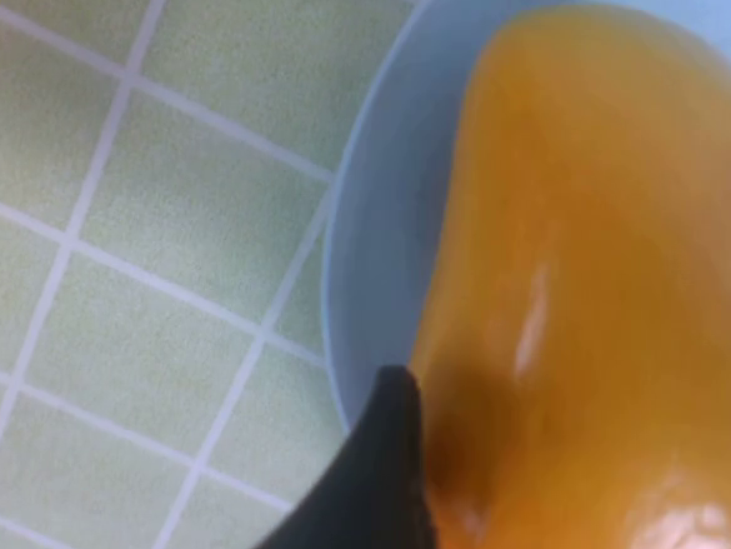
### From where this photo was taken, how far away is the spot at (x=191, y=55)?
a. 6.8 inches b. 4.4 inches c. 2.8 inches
a. 6.8 inches

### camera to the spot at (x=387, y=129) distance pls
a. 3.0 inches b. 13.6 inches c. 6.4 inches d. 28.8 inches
c. 6.4 inches

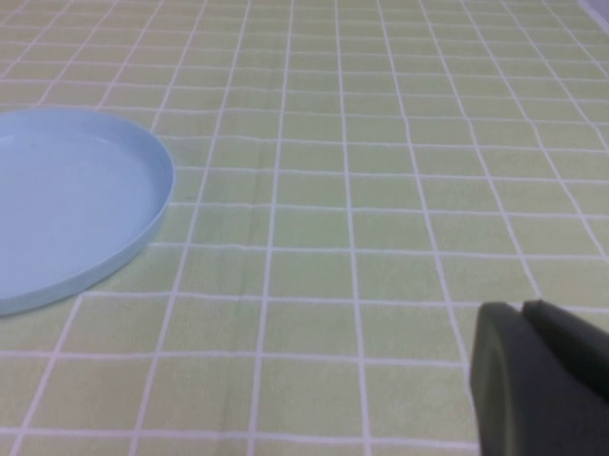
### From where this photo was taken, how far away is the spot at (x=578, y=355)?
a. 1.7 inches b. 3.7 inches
b. 3.7 inches

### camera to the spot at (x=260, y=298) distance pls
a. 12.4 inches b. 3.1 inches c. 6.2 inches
a. 12.4 inches

